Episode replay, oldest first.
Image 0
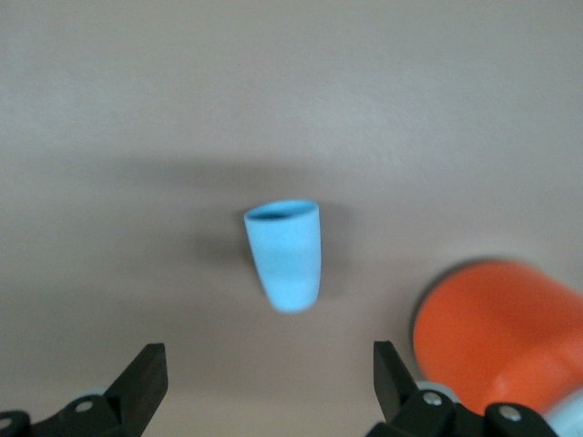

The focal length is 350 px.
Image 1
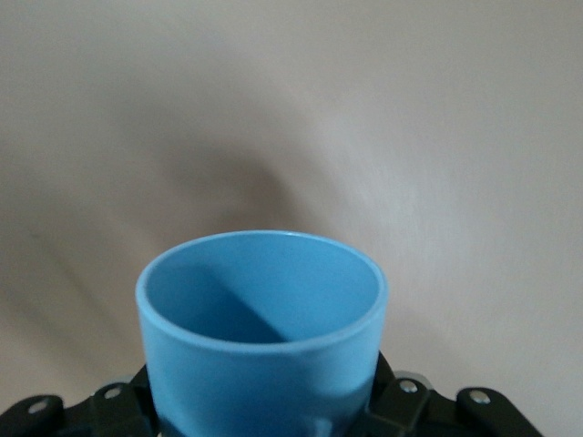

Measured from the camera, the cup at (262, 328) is 15.5cm away.
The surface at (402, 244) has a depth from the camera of 24.9cm.
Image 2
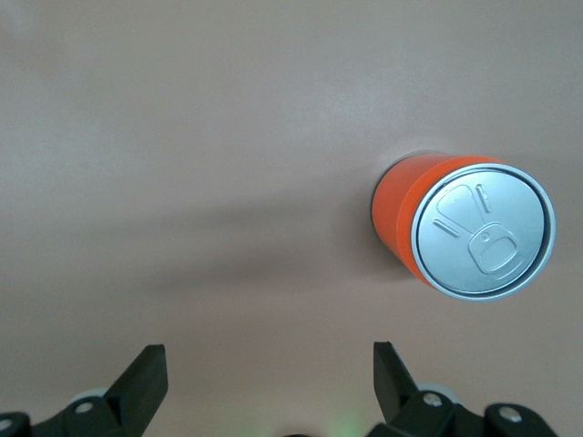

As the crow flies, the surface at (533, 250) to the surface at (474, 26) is 35.8cm.
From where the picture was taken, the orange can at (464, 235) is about 41.3cm away.
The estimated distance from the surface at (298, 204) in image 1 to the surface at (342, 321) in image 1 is 12.1cm.
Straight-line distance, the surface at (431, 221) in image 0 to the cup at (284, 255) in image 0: 16.7cm.
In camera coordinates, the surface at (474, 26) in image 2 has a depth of 54.0cm.
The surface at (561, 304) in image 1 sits 24.9cm from the camera.
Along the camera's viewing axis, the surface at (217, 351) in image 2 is 66.7cm out.
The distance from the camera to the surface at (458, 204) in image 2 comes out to 40.7cm.
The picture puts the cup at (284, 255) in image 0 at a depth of 34.0cm.
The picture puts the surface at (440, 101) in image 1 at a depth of 23.4cm.
